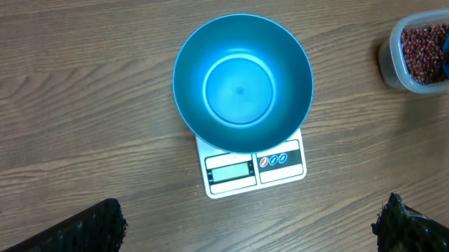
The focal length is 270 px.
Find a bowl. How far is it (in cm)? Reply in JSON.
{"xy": [244, 82], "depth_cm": 38.4}
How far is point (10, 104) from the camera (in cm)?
36.8
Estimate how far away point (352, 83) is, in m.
0.453
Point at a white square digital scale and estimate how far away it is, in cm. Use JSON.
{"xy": [237, 173], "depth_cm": 39.4}
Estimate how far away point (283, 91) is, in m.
0.377
